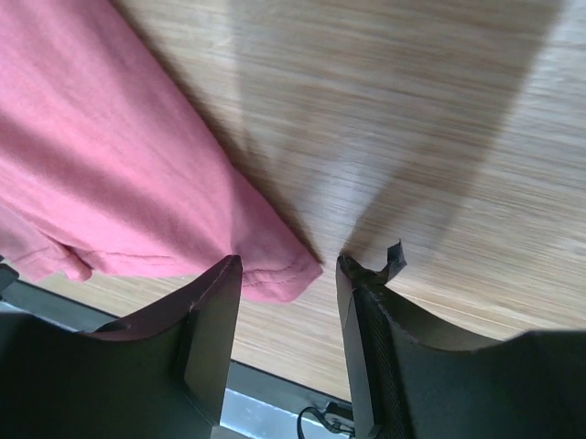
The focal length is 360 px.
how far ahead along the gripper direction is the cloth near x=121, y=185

Close to 19 mm.

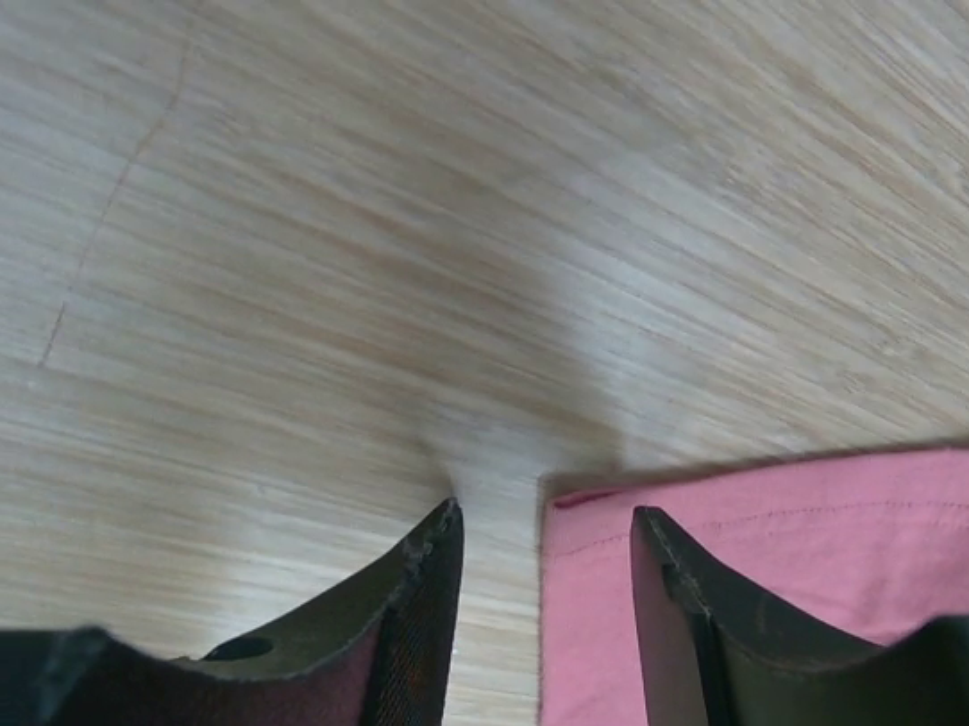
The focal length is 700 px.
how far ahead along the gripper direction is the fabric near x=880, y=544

Close to 18 mm.

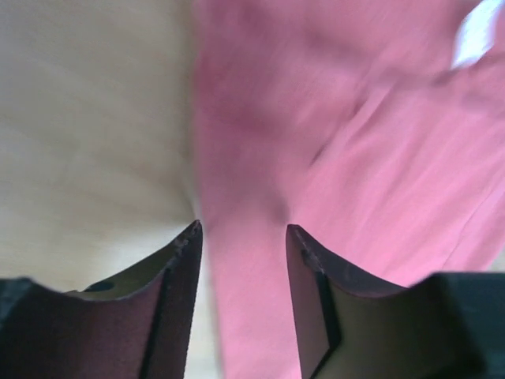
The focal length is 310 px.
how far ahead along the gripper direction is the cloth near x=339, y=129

Close to 47 mm.

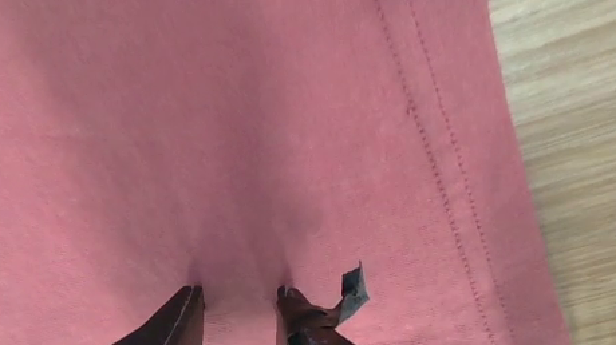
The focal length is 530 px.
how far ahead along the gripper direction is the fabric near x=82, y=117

Close to 23 mm.

